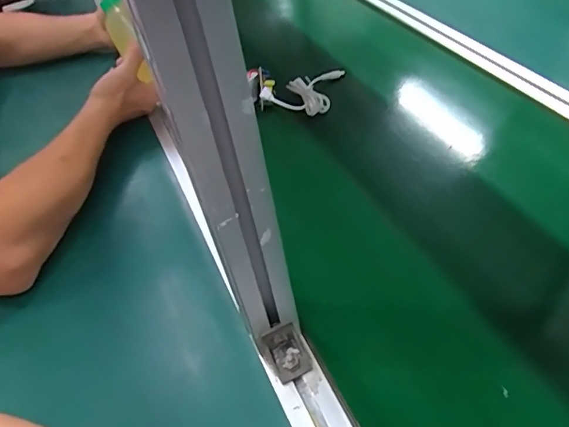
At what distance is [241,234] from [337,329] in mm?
155

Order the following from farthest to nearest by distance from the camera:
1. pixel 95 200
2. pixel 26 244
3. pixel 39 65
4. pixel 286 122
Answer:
1. pixel 39 65
2. pixel 286 122
3. pixel 95 200
4. pixel 26 244

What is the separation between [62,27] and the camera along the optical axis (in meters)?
0.864

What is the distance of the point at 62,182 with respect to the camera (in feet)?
1.698

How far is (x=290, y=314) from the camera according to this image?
0.377 metres

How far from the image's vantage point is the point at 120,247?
0.512 m

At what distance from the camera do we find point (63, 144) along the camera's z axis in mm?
540

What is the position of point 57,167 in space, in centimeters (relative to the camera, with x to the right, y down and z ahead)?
(-24.9, -5.1, 51.7)

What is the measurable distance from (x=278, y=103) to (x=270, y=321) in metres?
0.342

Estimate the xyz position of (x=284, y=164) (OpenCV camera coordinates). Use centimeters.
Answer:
(0.0, -6.9, 66.6)

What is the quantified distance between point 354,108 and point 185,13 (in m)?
0.475

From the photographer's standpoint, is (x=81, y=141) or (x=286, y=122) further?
(x=286, y=122)

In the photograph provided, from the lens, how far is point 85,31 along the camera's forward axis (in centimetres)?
84.7

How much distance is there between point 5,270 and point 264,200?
32.5cm

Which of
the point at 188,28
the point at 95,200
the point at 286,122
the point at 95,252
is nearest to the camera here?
the point at 188,28

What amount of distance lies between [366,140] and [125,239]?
0.358m

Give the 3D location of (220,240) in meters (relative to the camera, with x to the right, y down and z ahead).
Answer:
(-0.040, 0.017, 0.297)

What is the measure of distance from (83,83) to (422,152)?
1.846ft

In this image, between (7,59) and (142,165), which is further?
(7,59)

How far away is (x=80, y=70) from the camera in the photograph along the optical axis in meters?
0.808

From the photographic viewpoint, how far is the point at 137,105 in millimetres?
650

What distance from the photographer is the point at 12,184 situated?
1.550 ft

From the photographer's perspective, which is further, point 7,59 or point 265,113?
point 7,59
